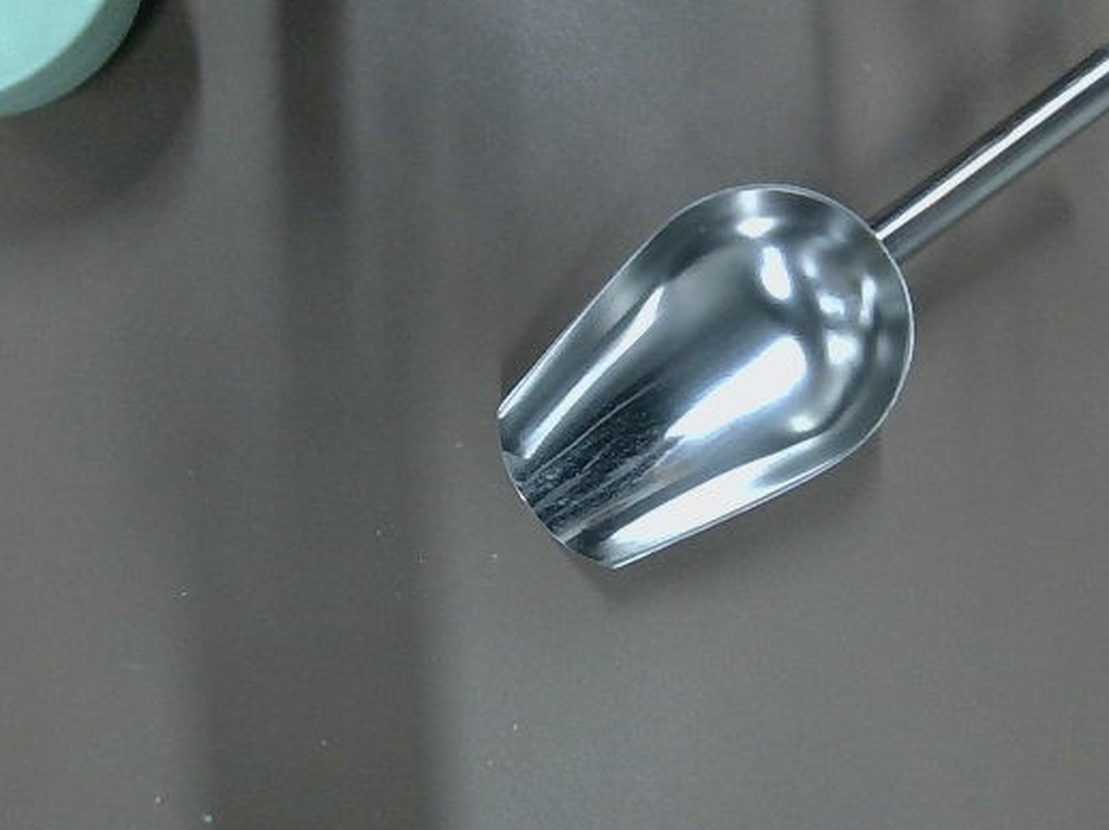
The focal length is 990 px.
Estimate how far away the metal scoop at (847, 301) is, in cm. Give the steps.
Actual size: about 8.0 cm
Opposite edges: (735, 189), (909, 363)
Size in pixels = sqrt((909 - 735)^2 + (363 - 189)^2) = 246 px
Depth = focal length * actual size / size in pixels = 990 * 8.0 / 246 = 32.2 cm
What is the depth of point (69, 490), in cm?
36.1
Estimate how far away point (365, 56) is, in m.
0.359
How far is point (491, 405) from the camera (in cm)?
36.1
